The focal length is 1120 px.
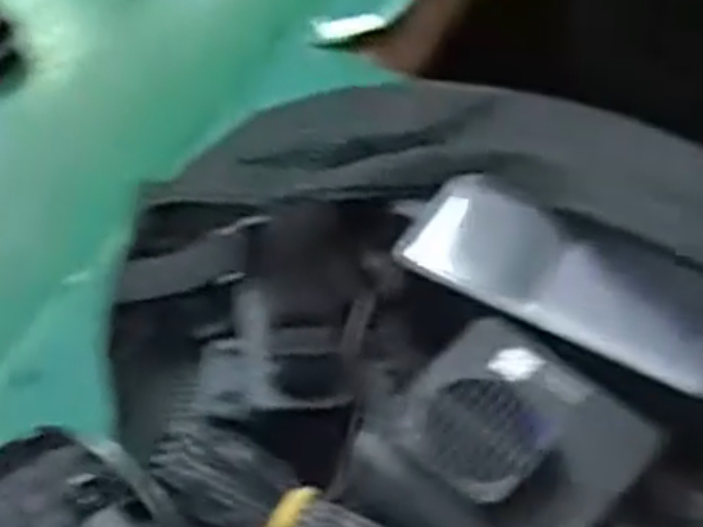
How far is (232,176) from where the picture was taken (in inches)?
17.99

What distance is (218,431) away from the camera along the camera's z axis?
0.398 m

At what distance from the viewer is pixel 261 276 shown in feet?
1.345

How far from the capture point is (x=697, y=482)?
15.07 inches

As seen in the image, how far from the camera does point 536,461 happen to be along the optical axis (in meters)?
0.343

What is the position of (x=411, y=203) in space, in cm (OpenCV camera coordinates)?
(2.4, -2.4, 45.2)

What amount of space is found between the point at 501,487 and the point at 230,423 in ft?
0.358

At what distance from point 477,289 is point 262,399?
3.52 inches

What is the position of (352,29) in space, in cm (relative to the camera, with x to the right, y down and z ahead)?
(0.1, -12.1, 58.9)

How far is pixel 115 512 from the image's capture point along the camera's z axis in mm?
396

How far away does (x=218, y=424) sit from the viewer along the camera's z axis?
15.71 inches

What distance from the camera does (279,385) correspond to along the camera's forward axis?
393mm

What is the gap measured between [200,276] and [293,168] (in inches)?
2.27

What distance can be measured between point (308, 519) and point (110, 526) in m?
0.073

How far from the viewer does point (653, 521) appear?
1.228 ft

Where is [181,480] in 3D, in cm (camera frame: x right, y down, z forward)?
(-6.0, 7.7, 39.2)
